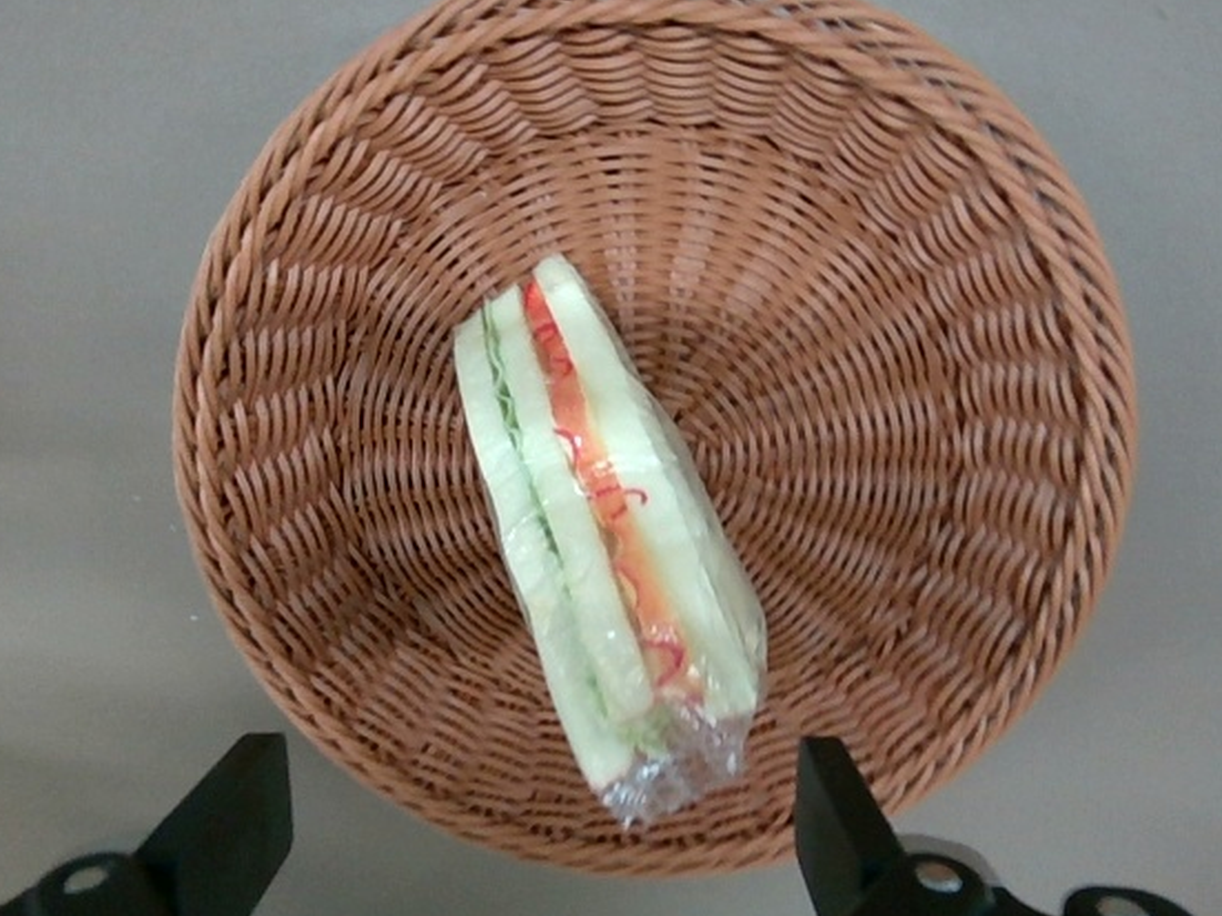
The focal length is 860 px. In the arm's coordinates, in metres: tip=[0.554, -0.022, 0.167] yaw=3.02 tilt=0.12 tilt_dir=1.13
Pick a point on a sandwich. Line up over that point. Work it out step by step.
Sandwich: pixel (604, 542)
Where the gripper would land: (572, 619)
Gap right in the picture ≈ 0.008 m
Gap up in the picture ≈ 0.016 m
Picture right, in the arm's axes = (cos(yaw), sin(yaw)) = (cos(3.02), sin(3.02)) = (-0.993, 0.121)
Picture up, in the arm's axes = (-sin(yaw), cos(yaw)) = (-0.121, -0.993)
Move = gap right × picture right + gap up × picture up = 0.008 × (-0.993, 0.121) + 0.016 × (-0.121, -0.993) = (-0.010, -0.015) m
Target = tip + move = (0.554, -0.022) + (-0.010, -0.015) = (0.544, -0.037) m
Distance to move = √((-0.010)² + (-0.015)²) = 0.018 m
Lined up before the move (within 0.02 m)? 0.018 < 0.02, so yes
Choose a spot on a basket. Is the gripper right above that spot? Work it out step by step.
Basket: pixel (899, 371)
Where the gripper would land: (572, 619)
Gap right in the picture ≈ 0.105 m
Gap up in the picture ≈ 0.047 m
Picture right, in the arm's axes = (cos(yaw), sin(yaw)) = (cos(3.02), sin(3.02)) = (-0.993, 0.121)
Picture up, in the arm's axes = (-sin(yaw), cos(yaw)) = (-0.121, -0.993)
Move = gap right × picture right + gap up × picture up = 0.105 × (-0.993, 0.121) + 0.047 × (-0.121, -0.993) = (-0.110, -0.034) m
Target = tip + move = (0.554, -0.022) + (-0.110, -0.034) = (0.444, -0.056) m
Distance to move = √((-0.110)² + (-0.034)²) = 0.115 m
Lined up (within 0.02 m)? 0.115 ≥ 0.02, so no
